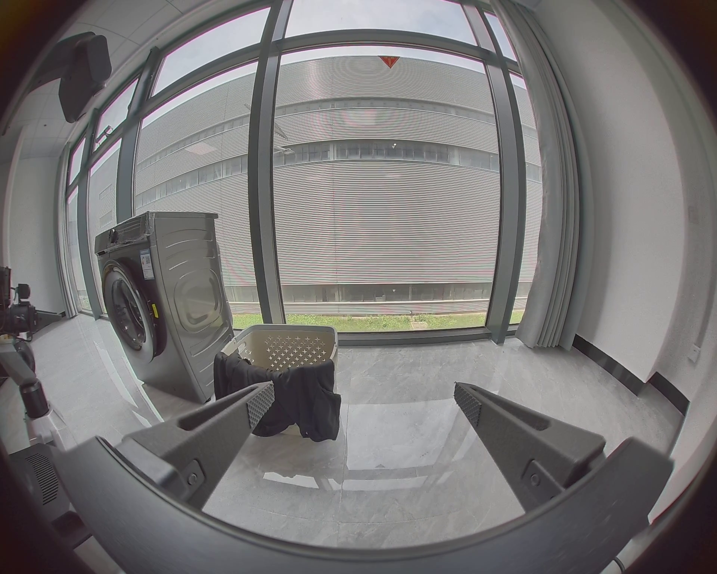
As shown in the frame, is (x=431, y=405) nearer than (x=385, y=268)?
Yes

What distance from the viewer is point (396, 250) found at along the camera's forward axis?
1.11 meters

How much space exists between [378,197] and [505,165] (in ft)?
2.79

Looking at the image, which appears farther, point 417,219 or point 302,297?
point 302,297

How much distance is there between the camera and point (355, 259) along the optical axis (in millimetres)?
1129

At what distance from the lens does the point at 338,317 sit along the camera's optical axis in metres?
1.24

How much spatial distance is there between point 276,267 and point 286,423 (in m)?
0.87

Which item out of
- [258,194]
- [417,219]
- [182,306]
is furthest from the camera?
[417,219]

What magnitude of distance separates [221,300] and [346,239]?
0.75 m

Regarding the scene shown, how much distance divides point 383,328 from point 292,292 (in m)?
0.63

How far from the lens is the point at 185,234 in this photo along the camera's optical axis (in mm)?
612

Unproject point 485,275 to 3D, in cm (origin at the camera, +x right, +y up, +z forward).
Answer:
(84.6, 7.1, 115.2)

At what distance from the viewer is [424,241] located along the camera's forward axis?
43.14 inches

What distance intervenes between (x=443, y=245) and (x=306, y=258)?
2.716ft

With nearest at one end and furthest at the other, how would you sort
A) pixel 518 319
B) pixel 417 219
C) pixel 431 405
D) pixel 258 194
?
pixel 431 405
pixel 258 194
pixel 417 219
pixel 518 319

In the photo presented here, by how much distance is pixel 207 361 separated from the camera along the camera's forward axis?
2.341ft

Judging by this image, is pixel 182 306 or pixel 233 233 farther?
pixel 233 233

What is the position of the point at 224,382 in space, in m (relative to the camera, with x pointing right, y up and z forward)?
(-0.406, -0.291, 0.477)

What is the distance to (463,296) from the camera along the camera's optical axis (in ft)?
3.92

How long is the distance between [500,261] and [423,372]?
853 mm

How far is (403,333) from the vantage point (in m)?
1.24

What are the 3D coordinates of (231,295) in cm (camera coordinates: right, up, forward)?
(-88.1, -5.8, 119.4)

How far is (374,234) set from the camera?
1.09 meters
